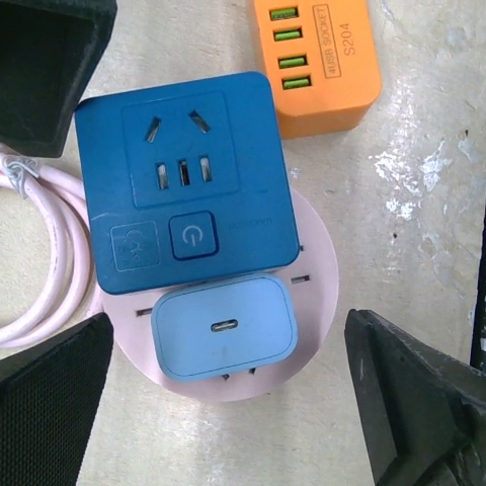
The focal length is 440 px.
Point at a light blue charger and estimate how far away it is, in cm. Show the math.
Location: (224, 323)
Edges: (155, 342), (293, 311)
Size in pixels = √((293 − 155)² + (342 − 311)²) = 141 px
Physical size ≈ 4.1 cm
Depth = focal length × physical size / size in pixels = 440 × 4.1 / 141 = 12.8 cm
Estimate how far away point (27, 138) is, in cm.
13.1
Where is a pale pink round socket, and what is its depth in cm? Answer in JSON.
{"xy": [316, 265], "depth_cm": 18.3}
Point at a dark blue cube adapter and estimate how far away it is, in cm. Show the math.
Location: (190, 210)
Edges: (86, 199), (285, 166)
Size in pixels = √((285 − 86)² + (199 − 166)²) = 202 px
Physical size ≈ 5.8 cm
Depth = focal length × physical size / size in pixels = 440 × 5.8 / 202 = 12.6 cm
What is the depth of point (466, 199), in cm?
21.6
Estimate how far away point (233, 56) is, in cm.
21.8
